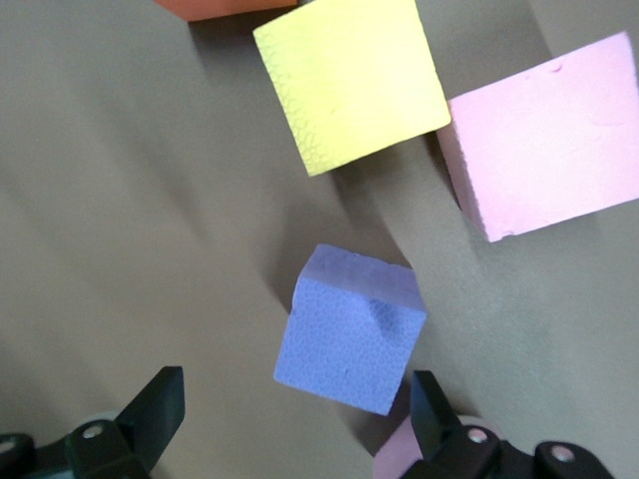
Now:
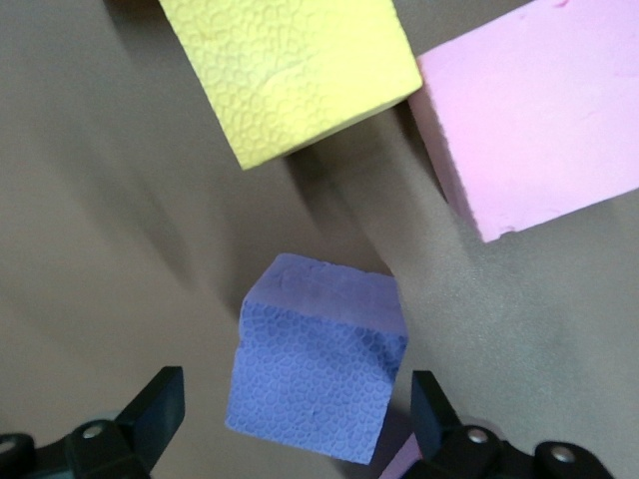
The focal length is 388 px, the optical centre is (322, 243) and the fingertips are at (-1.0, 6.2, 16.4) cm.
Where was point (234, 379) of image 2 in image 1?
[284, 340]
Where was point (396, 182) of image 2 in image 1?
[420, 190]
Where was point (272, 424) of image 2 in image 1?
[311, 378]
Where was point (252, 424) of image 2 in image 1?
[295, 378]
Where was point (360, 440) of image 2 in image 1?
[382, 395]
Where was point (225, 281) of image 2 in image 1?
[269, 264]
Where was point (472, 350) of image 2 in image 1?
[474, 335]
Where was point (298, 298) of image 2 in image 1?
[339, 279]
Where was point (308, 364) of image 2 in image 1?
[345, 330]
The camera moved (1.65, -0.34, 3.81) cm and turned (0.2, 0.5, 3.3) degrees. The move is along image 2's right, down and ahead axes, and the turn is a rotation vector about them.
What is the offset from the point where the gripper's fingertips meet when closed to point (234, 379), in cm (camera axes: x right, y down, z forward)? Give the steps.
In image 1: (284, 340)
Lens distortion: small
Corrected for the turn = (284, 340) rotated by (-0.2, -0.5, -3.3) degrees = (286, 344)
Disparity in x = 286 - 234 = 52 px
Pixels from centre = 286 - 322 = -36 px
Depth = (focal length · move right - pixels from centre · move ahead) / disparity = (388 · 1.65 - (-36) · 3.81) / 52 = (640.2 - (-137.16)) / 52 = 777.36 / 52 = 14.9 cm
Right of the camera = (x - centre x) · depth / focal length = (234 - 322) · 14.9 / 388 = -3.4 cm
Down from the camera = (y - centre y) · depth / focal length = (379 - 243) · 14.9 / 388 = 5.2 cm
Offset = (right, down, depth) - fingertips = (-3.4, 5.2, 14.9) - (-1.0, 6.2, 16.4) = (-2.4, -1.0, -1.5) cm
Between the fingers? maybe
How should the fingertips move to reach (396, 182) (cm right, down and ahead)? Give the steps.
In image 1: (420, 190)
Lens distortion: small
Corrected for the turn = (420, 190) rotated by (-0.2, -0.5, -3.3) degrees = (413, 186)
Disparity in x = 413 - 396 = 17 px
Pixels from centre = 413 - 322 = 91 px
Depth = (focal length · move right - pixels from centre · move ahead) / disparity = (388 · 1.65 - 91 · 3.81) / 17 = (640.2 - 346.71) / 17 = 293.49 / 17 = 17.3 cm
Right of the camera = (x - centre x) · depth / focal length = (396 - 322) · 17.3 / 388 = 3.3 cm
Down from the camera = (y - centre y) · depth / focal length = (182 - 243) · 17.3 / 388 = -2.7 cm
Offset = (right, down, depth) - fingertips = (3.3, -2.7, 17.3) - (-1.0, 6.2, 16.4) = (4.3, -8.9, 0.9) cm
Between the fingers? no
